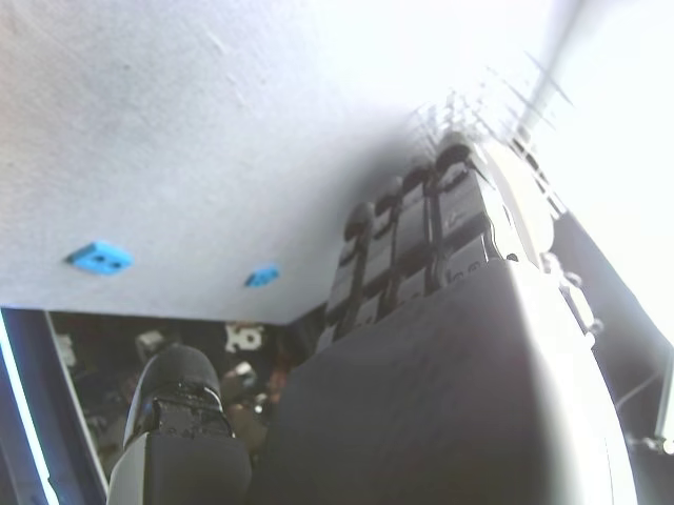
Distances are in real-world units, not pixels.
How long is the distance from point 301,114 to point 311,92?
0.021 m

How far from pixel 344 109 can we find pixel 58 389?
1.854 ft

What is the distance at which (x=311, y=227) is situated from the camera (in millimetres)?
482

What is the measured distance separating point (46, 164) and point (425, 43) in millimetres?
286

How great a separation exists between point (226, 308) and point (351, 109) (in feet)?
1.343

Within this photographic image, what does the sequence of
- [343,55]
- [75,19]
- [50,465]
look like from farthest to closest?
[50,465] > [343,55] > [75,19]

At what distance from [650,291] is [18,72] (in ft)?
2.536

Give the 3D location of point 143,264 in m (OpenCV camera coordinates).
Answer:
(-0.215, -0.004, 0.344)

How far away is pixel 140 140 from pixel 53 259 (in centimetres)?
13.5

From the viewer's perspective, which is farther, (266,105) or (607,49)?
(607,49)

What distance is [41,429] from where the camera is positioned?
446 millimetres

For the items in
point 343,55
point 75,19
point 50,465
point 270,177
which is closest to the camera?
point 75,19

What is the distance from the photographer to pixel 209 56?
200 millimetres

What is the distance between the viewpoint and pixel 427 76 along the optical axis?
0.327m

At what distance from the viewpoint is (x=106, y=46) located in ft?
0.546

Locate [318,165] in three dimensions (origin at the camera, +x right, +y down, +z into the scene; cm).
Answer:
(-4.4, -10.7, 35.9)

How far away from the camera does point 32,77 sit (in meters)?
0.159

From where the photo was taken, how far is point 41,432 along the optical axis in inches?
17.40

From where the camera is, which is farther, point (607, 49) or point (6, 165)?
point (607, 49)

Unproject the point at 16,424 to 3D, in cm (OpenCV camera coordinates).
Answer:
(-43.0, 19.5, 41.8)

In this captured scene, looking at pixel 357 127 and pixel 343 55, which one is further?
pixel 357 127

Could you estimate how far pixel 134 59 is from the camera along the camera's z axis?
0.179 metres

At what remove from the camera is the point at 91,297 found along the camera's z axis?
0.341 meters
